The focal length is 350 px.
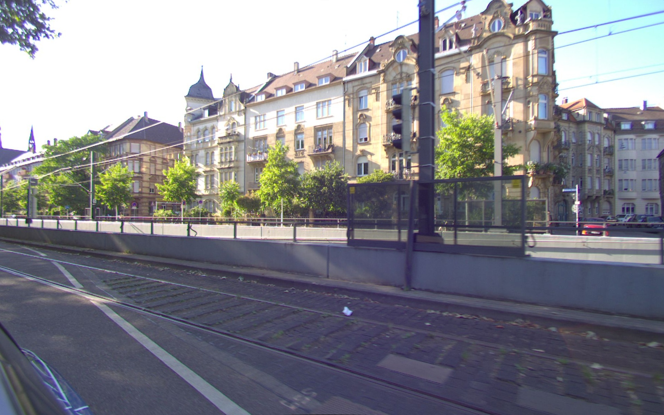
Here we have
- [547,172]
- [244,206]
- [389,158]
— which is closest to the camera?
[547,172]

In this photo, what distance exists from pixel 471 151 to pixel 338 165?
745 inches

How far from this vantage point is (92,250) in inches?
504

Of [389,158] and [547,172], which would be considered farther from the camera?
[389,158]

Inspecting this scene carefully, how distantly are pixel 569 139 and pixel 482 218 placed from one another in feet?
211

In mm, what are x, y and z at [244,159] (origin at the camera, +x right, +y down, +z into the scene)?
(-11395, -6323, 47712)

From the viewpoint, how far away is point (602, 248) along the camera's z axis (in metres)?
10.7

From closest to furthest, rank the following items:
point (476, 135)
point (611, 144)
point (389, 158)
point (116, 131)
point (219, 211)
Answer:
point (476, 135), point (389, 158), point (219, 211), point (611, 144), point (116, 131)

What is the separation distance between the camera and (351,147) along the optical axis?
3812 centimetres

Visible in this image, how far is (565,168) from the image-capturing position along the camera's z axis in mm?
37826

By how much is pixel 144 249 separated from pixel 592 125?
228 ft

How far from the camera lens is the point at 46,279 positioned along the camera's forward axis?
7.90m

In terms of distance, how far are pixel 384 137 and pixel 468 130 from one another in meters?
15.6

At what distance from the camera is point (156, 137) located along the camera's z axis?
7298 centimetres

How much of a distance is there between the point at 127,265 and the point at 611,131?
77624 millimetres

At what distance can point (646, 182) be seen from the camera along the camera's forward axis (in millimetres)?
60282

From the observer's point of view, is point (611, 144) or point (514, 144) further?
point (611, 144)

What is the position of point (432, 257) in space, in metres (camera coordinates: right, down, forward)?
(1.77, 0.83, 5.76)

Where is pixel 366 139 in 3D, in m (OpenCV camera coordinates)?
(4.91, -8.07, 42.90)

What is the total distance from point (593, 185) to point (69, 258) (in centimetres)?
6966

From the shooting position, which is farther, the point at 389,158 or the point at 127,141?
the point at 127,141

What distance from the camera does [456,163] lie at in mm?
20475

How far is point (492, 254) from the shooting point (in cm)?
525
